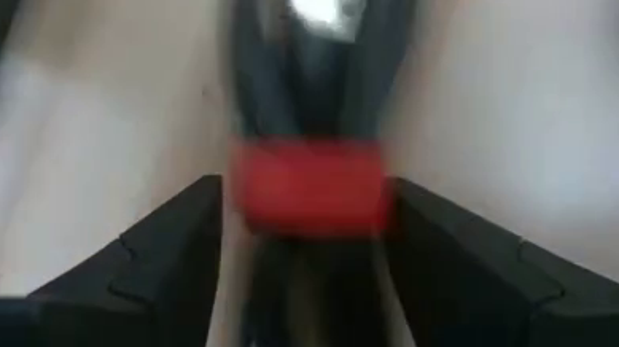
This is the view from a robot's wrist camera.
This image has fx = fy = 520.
To be aimed dead at the red strap, I should move in my camera view up.
